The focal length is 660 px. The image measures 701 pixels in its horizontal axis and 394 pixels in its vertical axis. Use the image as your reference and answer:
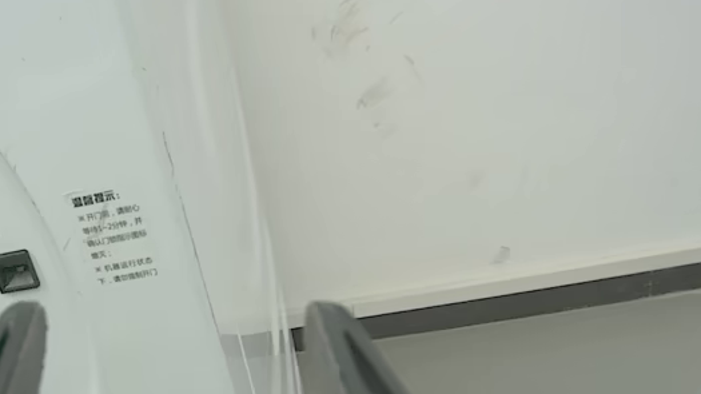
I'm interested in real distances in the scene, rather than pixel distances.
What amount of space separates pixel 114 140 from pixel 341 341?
203 millimetres

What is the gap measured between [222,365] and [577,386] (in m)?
0.68

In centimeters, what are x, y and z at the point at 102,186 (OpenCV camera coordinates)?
(-10.8, -0.7, 28.0)

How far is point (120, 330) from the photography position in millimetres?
307

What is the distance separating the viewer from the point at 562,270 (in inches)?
39.44

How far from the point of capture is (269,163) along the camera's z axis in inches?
35.91

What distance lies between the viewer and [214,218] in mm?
370

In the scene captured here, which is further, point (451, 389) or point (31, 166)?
point (451, 389)

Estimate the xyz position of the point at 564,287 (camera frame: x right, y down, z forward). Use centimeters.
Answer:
(28.7, 12.9, 101.5)

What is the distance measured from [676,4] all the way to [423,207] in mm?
353

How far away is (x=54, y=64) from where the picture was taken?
25.8 cm

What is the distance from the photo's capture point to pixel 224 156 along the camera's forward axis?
0.50 m

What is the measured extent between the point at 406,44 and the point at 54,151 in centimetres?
65.2

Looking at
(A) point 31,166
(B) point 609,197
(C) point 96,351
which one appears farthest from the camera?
(B) point 609,197

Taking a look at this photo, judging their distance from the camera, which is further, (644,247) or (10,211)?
(644,247)

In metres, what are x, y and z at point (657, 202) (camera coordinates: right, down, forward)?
(0.383, 0.012, 0.984)

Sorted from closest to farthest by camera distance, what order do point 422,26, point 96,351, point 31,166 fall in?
point 31,166 → point 96,351 → point 422,26

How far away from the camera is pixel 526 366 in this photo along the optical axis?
941mm

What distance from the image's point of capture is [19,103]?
0.26 meters

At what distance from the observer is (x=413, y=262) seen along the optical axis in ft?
3.24

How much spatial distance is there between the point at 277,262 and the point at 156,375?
25.51 inches

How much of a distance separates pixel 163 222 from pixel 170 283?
3.2 centimetres
